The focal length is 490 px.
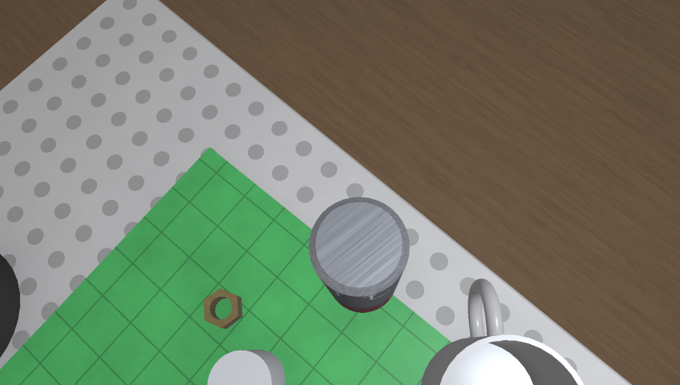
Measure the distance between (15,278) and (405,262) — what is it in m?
0.330

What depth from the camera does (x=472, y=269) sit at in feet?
1.244

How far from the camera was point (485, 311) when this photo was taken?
29.4cm

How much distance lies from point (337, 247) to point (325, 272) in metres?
0.014

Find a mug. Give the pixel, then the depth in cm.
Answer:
(495, 358), 35.2 cm

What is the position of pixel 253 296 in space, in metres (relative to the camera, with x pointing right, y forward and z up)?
(-0.067, 0.380, -0.081)

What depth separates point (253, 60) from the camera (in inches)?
53.25

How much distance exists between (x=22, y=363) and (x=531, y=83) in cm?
124.7

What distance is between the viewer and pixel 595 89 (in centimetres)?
126.6

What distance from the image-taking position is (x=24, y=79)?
0.456 m

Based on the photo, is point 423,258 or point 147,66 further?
point 147,66

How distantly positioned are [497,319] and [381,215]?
0.102 metres

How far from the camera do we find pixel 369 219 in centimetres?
25.5

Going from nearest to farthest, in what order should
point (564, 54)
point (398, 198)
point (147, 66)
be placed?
point (398, 198)
point (147, 66)
point (564, 54)

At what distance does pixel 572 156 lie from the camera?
1215 millimetres

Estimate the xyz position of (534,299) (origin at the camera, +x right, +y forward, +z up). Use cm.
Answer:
(44.6, 111.7, -24.6)

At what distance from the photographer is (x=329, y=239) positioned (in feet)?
0.831

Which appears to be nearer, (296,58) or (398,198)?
(398,198)

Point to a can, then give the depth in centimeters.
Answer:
(359, 252), 25.0 centimeters
